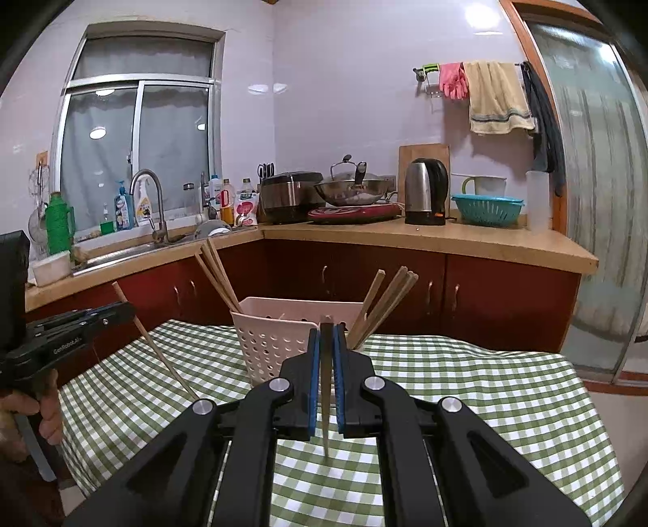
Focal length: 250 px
<question>So how far away from us is the spot at (283, 136) in this picture (meters)? No need to be exact. Tell me briefly.</question>
<answer>Looks like 1.55 m.</answer>
<question>Is the spot at (151, 421) less than 0.1 m out from the lens? Answer yes or no.</question>
<answer>No.</answer>
<question>Give me the range from the camera to the spot at (329, 93). (Unit: meters) No need to be exact. Tell me briefly.</question>
<answer>I'd estimate 1.22 m.</answer>
<question>depth check: the spot at (181, 138) vs the spot at (425, 358), which is farther
Tell me briefly.</question>
<answer>The spot at (181, 138) is farther.</answer>
<question>Measure the straight-line distance from the spot at (329, 93) to the spot at (151, 421). (Unit: meters) No need to be exact. Tell me briefly.</question>
<answer>Around 1.67 m, point to point.</answer>
<question>Depth to the spot at (489, 197), please. (Unit: meters) No need to be exact. Tell me briefly.</question>
<answer>0.67 m from the camera.</answer>
<question>Let me know the depth of the spot at (467, 273). (Unit: meters) No need to be exact. Tell me briefly.</question>
<answer>Around 0.54 m.</answer>
